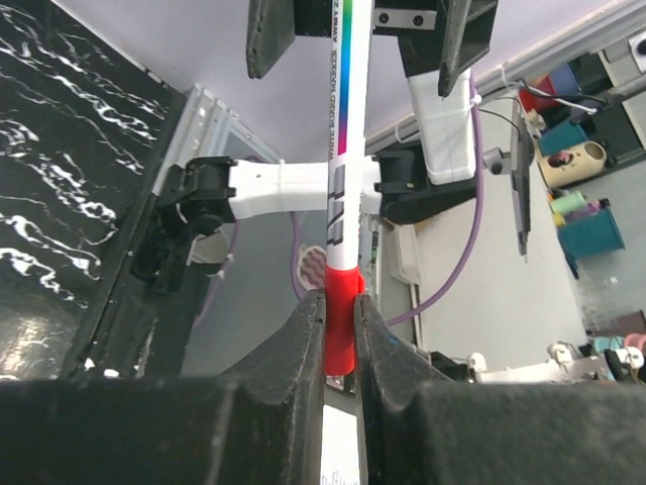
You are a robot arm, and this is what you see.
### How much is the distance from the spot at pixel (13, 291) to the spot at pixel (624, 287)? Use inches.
104.1

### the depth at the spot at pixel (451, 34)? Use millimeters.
181

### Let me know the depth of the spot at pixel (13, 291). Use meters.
0.476

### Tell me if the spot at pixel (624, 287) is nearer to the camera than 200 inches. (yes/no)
yes

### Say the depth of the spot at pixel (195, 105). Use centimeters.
78.2

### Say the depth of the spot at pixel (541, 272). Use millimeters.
2227

